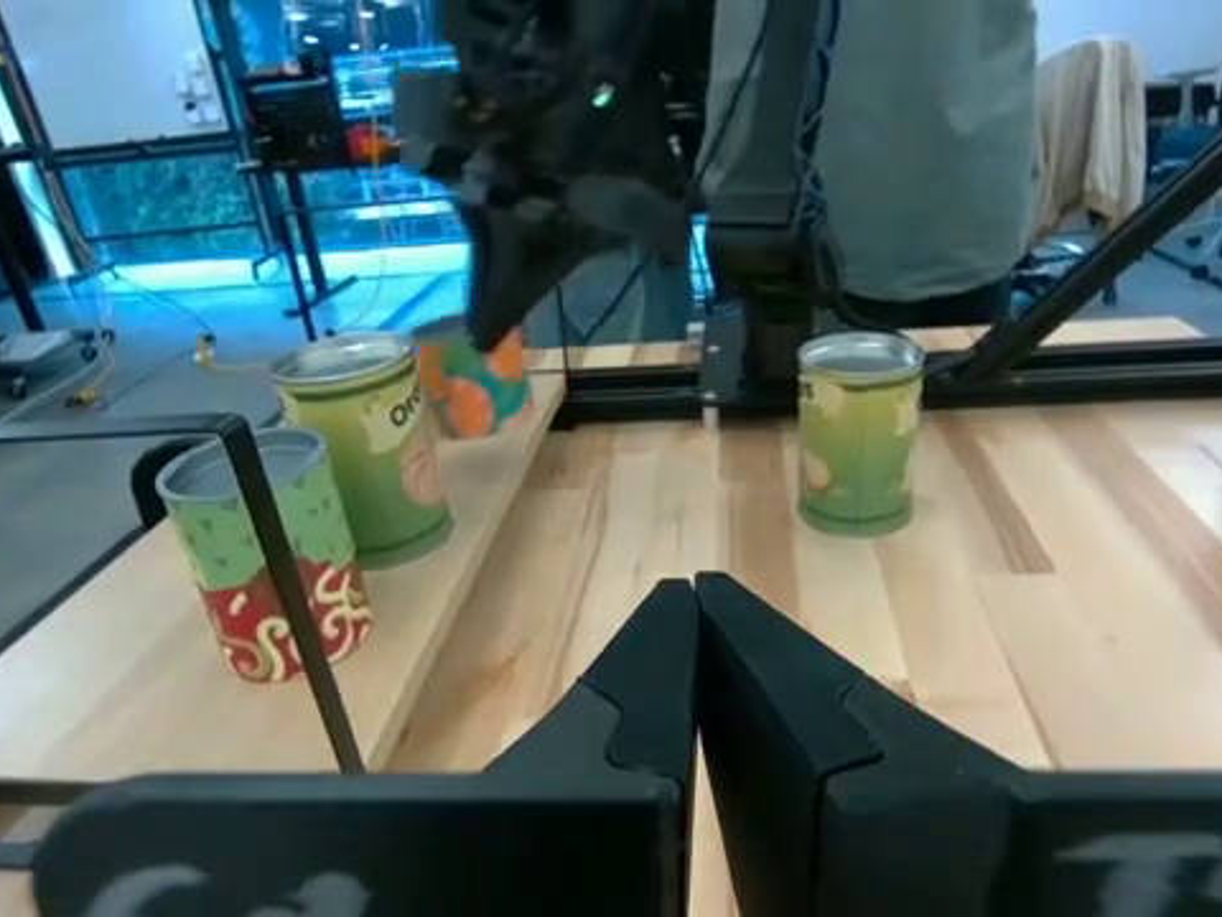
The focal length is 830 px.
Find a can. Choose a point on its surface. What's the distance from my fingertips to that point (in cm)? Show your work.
Where the fingertips would meet: pixel (687, 610), depth: about 11.0 cm
Can: pixel (861, 368), depth: about 44.6 cm
Forward = object depth - fingertip depth = 44.6 - 11.0 = 33.6 cm
Right of the fingertips: about 12.5 cm
Down from the fingertips: about -7.2 cm
Total distance = sqrt(forward^2 + right^2 + down^2) = sqrt(33.6^2 + 12.5^2 + (-7.2)^2) = 36.6 cm
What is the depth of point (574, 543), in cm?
49.1
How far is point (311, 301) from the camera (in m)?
3.683
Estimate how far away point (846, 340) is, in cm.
47.2
